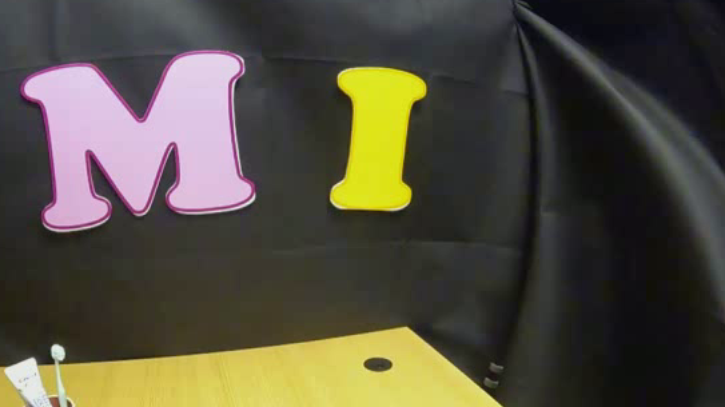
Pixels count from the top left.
Compare the spot at pixel column 341, row 52 with the spot at pixel column 120, row 39: which one is closer to the camera?

the spot at pixel column 120, row 39

So how far away from us is the spot at pixel column 43, row 279 in this picture?

53.4cm

So how far is the spot at pixel column 120, row 39 from the spot at pixel column 44, row 252?

40.6cm

How far is the spot at pixel column 188, row 252 from where the picture was taken?

62.4cm

Need depth of the spot at pixel column 323, row 26 from the camera.

64.1cm

Give me the depth of the spot at pixel column 44, row 252.

52.9cm

What depth would a depth sensor at the camera report for the spot at pixel column 374, row 154?

71.2cm

